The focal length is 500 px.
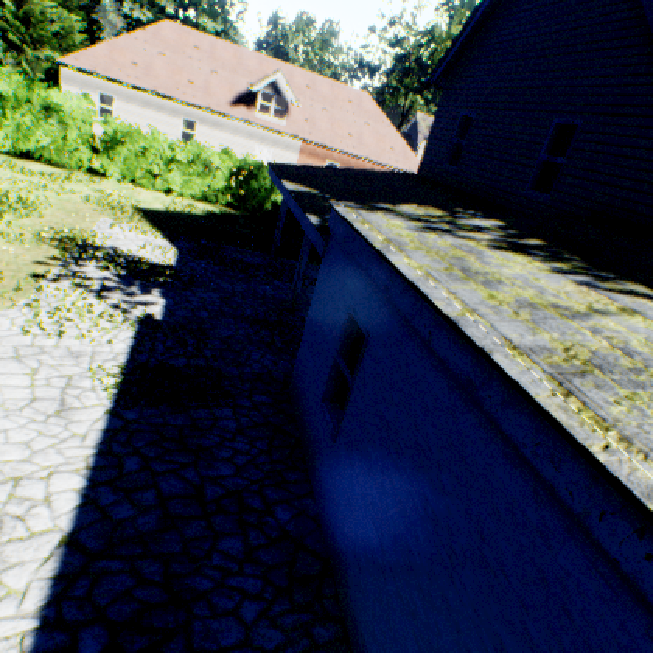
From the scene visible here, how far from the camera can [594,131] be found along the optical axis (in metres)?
10.0

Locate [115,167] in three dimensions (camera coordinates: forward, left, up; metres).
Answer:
(22.51, 8.75, 6.50)

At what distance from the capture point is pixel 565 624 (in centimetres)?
229

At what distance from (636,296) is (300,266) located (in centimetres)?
921

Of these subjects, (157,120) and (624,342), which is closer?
(624,342)

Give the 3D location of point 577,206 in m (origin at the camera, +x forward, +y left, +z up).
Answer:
(10.04, -5.06, 2.36)

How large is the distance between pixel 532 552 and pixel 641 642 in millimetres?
736

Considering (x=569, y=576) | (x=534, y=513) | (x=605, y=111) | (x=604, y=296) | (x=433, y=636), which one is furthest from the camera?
(x=605, y=111)

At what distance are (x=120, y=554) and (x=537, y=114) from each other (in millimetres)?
12315

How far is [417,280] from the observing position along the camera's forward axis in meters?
4.55

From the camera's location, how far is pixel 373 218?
7158 millimetres

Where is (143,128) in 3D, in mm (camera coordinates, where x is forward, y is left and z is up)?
(35306, 11800, 12668)

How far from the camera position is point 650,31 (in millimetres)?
9220

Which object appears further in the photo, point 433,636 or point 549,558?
point 433,636

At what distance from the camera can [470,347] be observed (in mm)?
3558

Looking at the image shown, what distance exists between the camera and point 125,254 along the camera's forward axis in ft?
46.7

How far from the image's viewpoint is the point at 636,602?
1968 millimetres

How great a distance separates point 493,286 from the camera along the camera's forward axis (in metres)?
4.56

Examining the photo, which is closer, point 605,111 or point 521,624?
point 521,624

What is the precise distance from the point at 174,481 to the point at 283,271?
11351mm

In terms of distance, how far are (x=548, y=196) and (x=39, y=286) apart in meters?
10.9

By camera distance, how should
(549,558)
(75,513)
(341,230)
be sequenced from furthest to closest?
1. (341,230)
2. (75,513)
3. (549,558)

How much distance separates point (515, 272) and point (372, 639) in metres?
3.83
